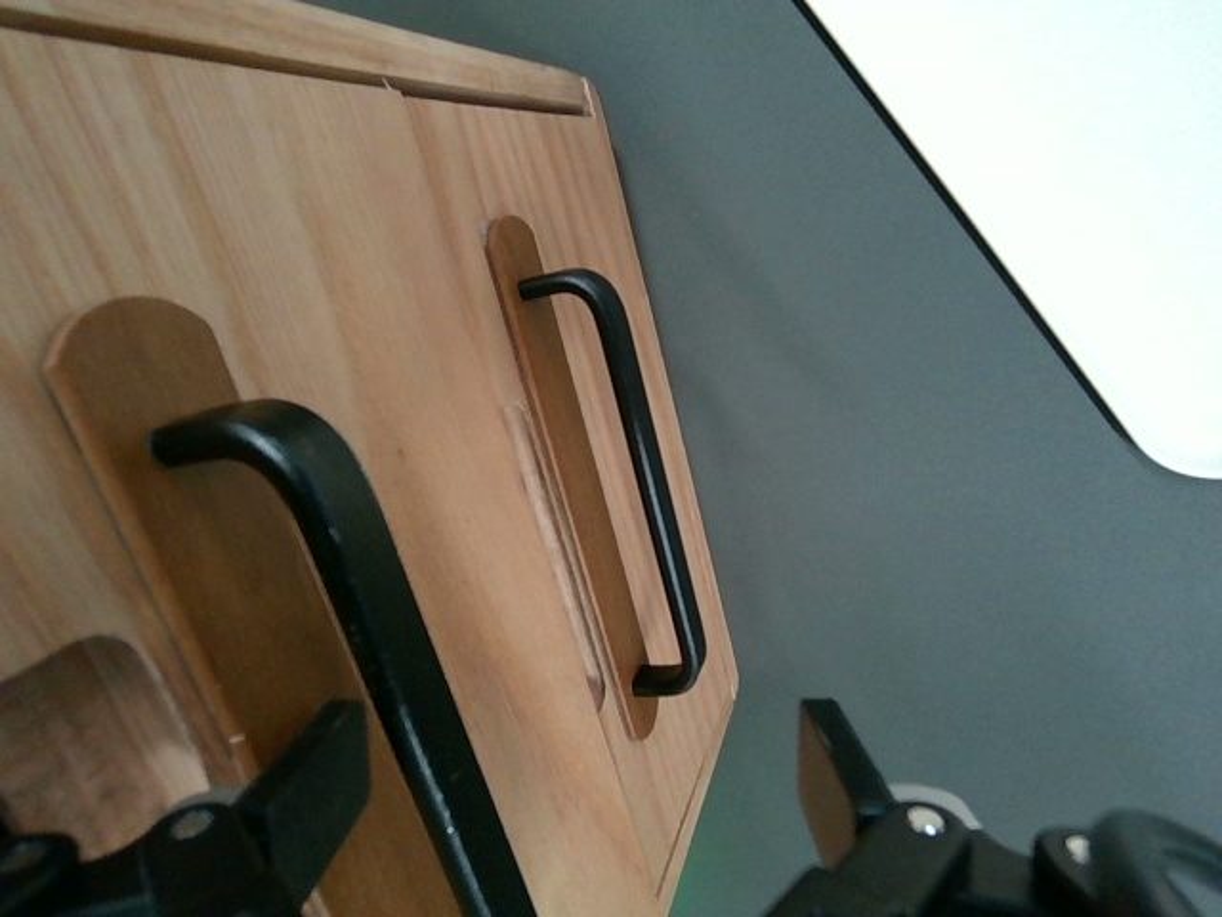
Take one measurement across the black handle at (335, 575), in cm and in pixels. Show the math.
Real span ≈ 9.1 cm
Endpoints: (222, 408), (498, 814)
Apparent span = √((498 − 222)² + (814 − 408)²) = 491 px
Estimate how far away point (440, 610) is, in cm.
19.2
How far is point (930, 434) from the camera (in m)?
0.350
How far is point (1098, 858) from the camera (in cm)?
8.6
